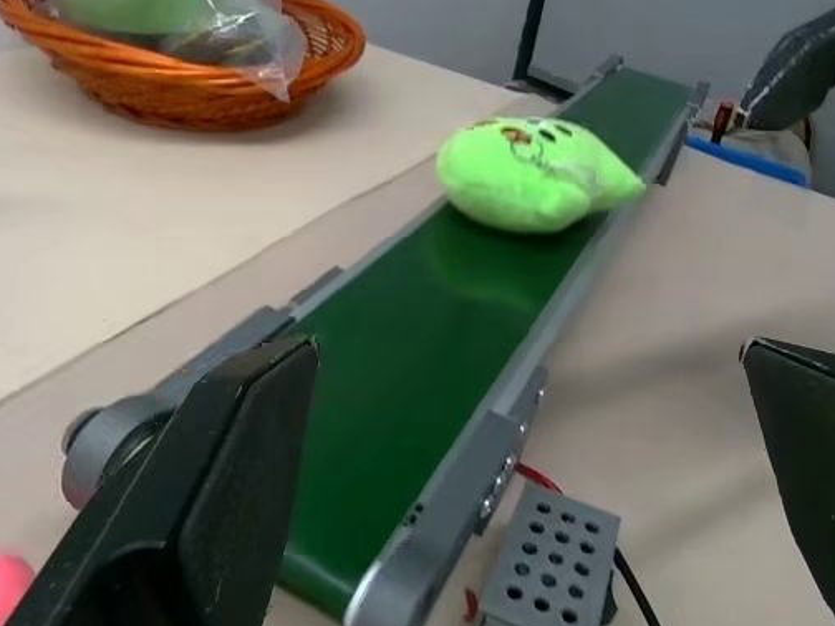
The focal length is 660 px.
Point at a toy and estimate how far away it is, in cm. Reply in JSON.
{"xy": [516, 174], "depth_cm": 31.2}
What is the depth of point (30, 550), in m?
0.212
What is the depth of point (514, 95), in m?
0.703
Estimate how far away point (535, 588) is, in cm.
20.3
